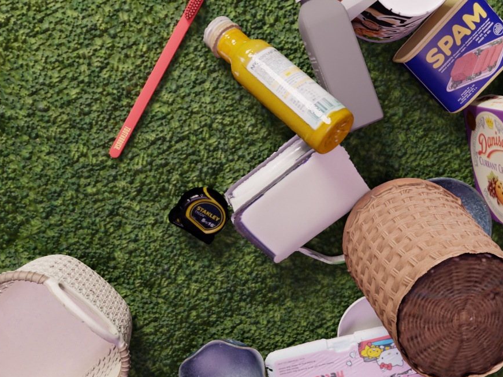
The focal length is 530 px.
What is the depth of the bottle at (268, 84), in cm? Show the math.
Edge pixels: (209, 23), (342, 140)
True size ≈ 18.6 cm
Size in the image = √((342 - 209)² + (140 - 23)²) = 177 px
Depth = focal length × true size / size in the image = 530 × 18.6 / 177 = 55.7 cm
